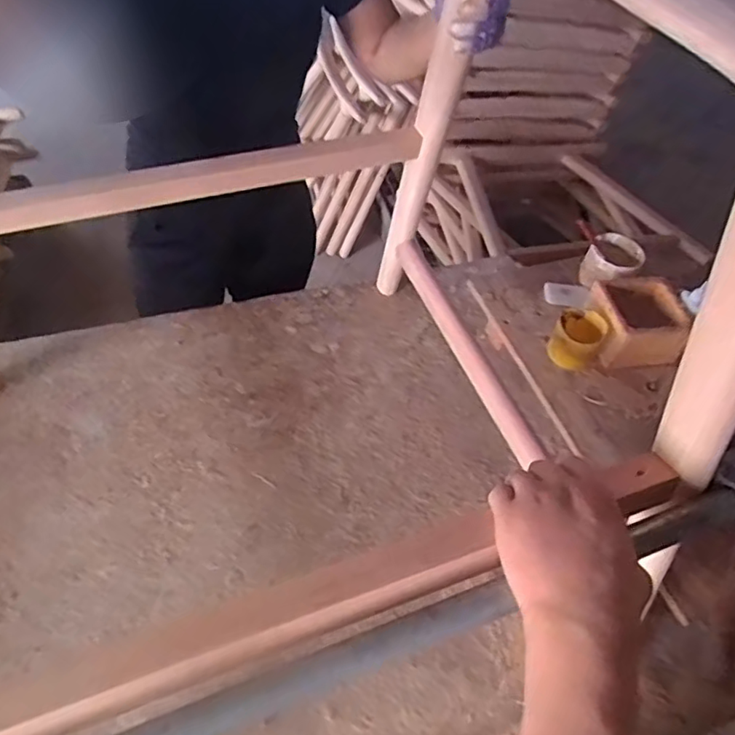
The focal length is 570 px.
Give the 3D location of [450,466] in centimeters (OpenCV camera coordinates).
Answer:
(12.0, 14.4, 82.9)

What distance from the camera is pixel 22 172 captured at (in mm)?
2062

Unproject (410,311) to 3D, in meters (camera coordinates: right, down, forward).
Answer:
(0.077, -0.101, 1.022)

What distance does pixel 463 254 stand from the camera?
6.100 ft

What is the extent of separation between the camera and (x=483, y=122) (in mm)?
2135

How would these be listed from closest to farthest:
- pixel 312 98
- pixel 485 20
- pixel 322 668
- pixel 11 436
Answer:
pixel 322 668
pixel 485 20
pixel 11 436
pixel 312 98

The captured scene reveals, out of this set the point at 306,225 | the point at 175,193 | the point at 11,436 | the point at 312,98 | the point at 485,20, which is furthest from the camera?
the point at 312,98

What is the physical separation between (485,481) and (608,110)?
6.344ft

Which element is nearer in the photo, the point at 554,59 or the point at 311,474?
the point at 311,474

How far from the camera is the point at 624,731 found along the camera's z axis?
12.25 inches

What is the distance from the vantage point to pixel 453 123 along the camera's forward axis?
208.6 centimetres

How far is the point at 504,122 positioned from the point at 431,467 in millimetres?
1756

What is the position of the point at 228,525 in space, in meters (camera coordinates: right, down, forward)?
(-0.184, 0.210, 0.753)

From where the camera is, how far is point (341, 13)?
0.784m

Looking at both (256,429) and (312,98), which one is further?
(312,98)

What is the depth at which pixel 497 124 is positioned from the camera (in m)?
2.178

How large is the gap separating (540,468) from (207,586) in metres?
0.466

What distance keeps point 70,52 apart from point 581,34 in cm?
166.6

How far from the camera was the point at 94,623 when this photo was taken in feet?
2.186

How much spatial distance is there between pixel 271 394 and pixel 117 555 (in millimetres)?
311

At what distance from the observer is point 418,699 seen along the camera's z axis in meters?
0.638

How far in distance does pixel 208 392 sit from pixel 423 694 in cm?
51.4
